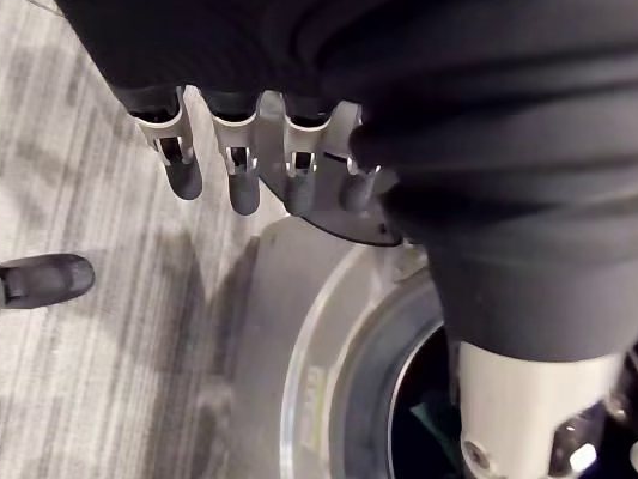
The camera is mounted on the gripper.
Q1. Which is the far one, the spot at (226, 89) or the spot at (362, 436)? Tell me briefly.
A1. It's the spot at (362, 436).

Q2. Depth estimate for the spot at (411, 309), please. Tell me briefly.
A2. About 36.9 cm from the camera.

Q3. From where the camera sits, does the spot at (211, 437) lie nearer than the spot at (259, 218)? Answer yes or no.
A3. yes

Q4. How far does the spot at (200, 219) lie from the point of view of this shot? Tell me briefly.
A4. Depth: 60.7 cm.

